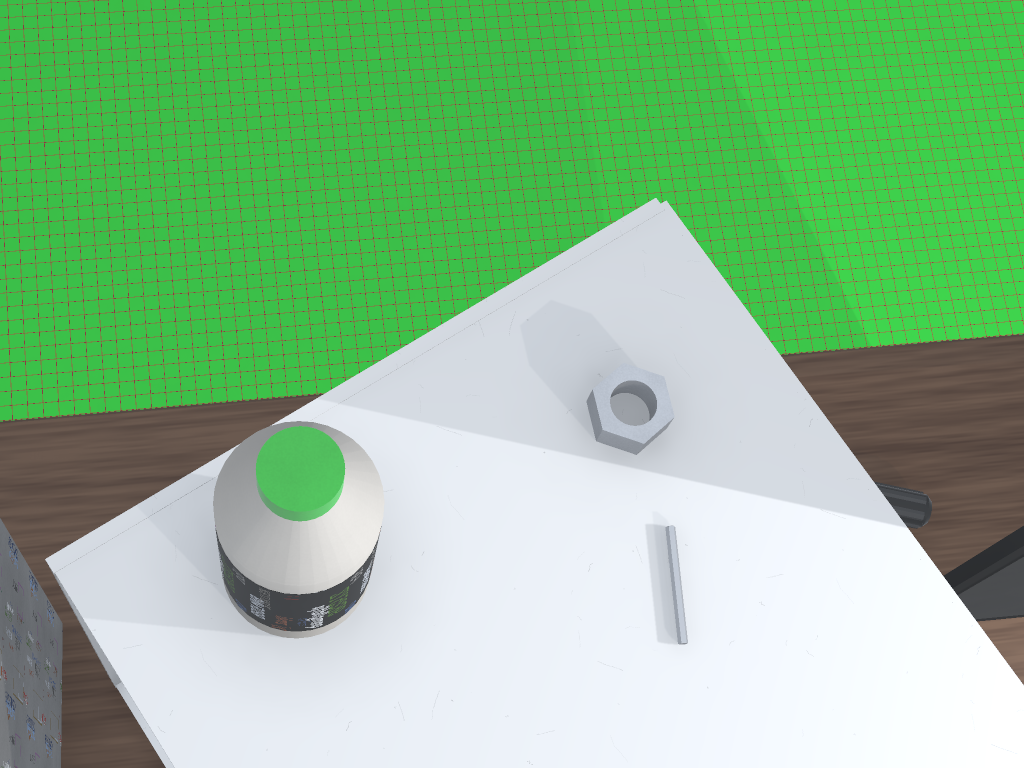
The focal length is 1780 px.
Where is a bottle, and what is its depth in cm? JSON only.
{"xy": [297, 527], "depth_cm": 61.2}
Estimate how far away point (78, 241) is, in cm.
197.3
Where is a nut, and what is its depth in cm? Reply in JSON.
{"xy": [636, 386], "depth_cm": 76.7}
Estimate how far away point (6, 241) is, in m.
1.962
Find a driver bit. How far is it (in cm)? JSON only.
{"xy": [676, 585], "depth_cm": 74.7}
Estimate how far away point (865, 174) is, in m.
2.123
